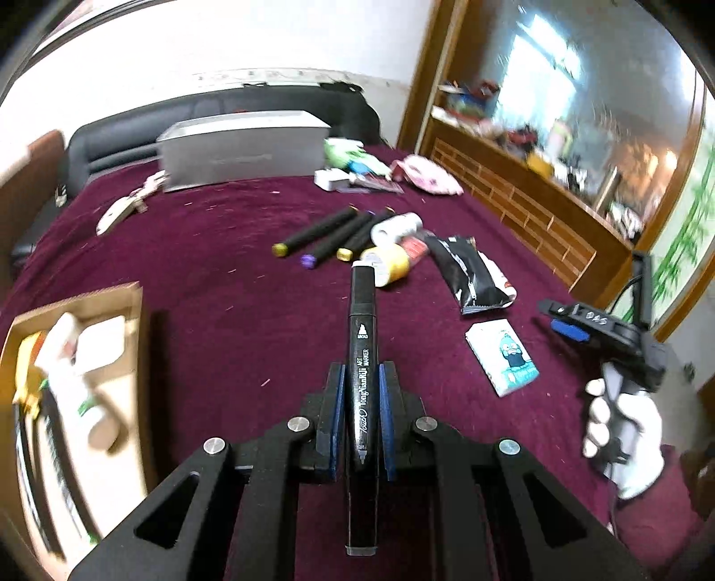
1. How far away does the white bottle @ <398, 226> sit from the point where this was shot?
Roughly 32.6 cm from the viewpoint.
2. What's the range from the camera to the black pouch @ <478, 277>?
Roughly 27.3 cm.
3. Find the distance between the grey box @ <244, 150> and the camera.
Roughly 36.2 cm from the viewpoint.
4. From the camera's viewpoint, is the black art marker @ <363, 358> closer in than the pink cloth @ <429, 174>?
yes
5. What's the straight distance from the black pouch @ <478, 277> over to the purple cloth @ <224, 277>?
It comes to 26.6 cm.
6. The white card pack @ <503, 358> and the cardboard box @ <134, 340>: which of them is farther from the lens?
It's the white card pack.
